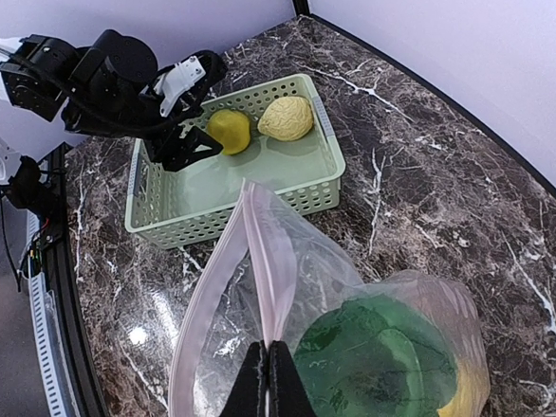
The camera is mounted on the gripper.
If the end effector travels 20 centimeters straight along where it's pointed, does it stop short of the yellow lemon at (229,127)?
yes
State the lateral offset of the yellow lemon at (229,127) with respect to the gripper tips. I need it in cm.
left 5.9
